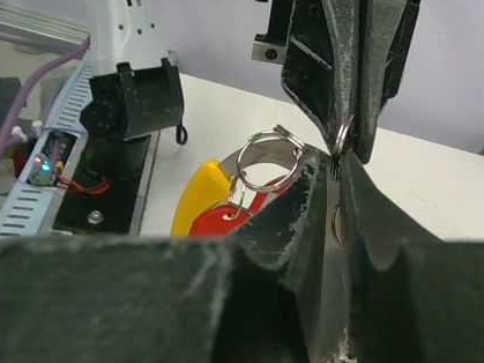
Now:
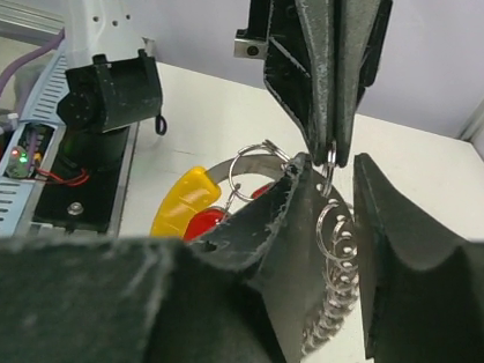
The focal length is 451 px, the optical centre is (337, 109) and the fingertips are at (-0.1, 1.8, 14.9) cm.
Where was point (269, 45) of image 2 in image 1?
[289, 46]
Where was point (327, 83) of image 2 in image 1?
[351, 72]
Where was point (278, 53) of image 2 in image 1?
[298, 52]
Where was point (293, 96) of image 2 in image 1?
[312, 97]
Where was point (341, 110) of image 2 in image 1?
[365, 100]
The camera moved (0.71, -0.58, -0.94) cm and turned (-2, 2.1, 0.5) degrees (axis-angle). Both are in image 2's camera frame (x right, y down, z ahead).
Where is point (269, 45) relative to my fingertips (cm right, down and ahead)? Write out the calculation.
Same point in image 1: (289, 46)
Lens distortion: small
Without the rotation = (289, 46) rotated by (2, -2.1, -0.5) degrees = (271, 30)
Shift in y = 30 - 45 = -15 px
Pixels from centre = 30 - 109 = -79 px
Depth = (focal length · move down - pixels from centre · move ahead) / shift = (451 · (-0.58) - (-79) · (-0.94)) / (-15) = (-261.58 - 74.26) / (-15) = -335.84 / (-15) = 22.4 cm
Right of the camera = (x - centre x) · depth / focal length = (269 - 337) · 22.4 / 451 = -3.4 cm
Down from the camera = (y - centre y) · depth / focal length = (45 - 109) · 22.4 / 451 = -3.2 cm
From the fingertips = (right, down, depth) - fingertips = (-3.4, -3.2, 22.4) - (-0.1, 1.8, 14.9) = (-3.3, -5.0, 7.5) cm
Would the fingertips close on that exact spot? no
